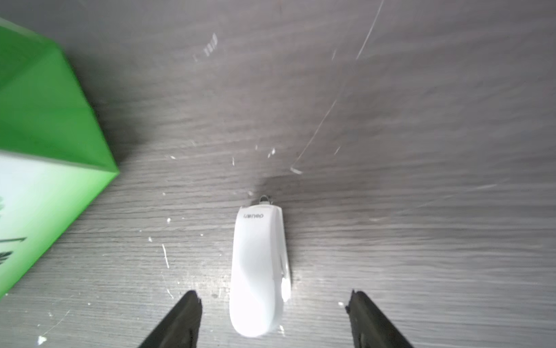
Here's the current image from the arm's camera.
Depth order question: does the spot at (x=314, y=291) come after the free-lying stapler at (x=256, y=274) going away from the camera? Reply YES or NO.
YES.
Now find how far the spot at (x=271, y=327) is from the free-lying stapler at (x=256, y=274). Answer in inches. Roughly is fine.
I get 1 inch.
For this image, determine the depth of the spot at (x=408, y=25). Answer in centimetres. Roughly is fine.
Roughly 11 centimetres.
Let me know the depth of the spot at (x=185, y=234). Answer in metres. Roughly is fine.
The camera is 0.16 metres from the spot at (x=185, y=234).
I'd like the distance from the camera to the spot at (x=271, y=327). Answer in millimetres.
Its depth is about 110 millimetres.
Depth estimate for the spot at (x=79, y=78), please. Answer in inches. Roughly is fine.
Approximately 7 inches.
